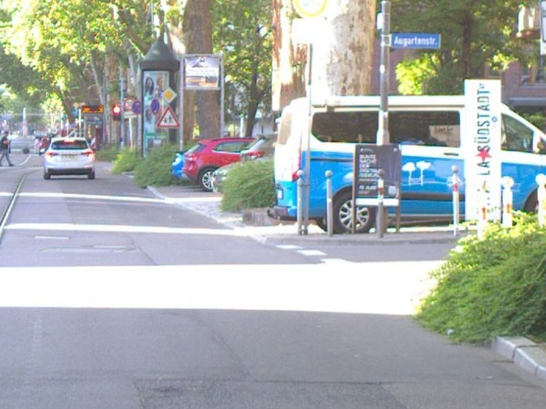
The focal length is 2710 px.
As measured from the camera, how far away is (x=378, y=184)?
3893 centimetres

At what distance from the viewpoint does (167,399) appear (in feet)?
51.0

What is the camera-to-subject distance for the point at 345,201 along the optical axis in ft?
132

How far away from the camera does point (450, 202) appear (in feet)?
133

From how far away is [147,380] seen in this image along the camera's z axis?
16.5 metres

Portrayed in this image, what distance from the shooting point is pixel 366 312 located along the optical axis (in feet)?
73.9

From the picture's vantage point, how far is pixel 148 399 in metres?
15.4

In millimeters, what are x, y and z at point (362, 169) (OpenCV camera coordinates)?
(1314, -520, 40266)

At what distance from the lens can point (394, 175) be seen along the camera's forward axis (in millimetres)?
38995

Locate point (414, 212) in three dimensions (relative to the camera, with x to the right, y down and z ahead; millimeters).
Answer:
(2094, 114, 40421)

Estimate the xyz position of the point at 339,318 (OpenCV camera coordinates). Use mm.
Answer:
(529, 913, 21833)

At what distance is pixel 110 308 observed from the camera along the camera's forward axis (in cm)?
2291
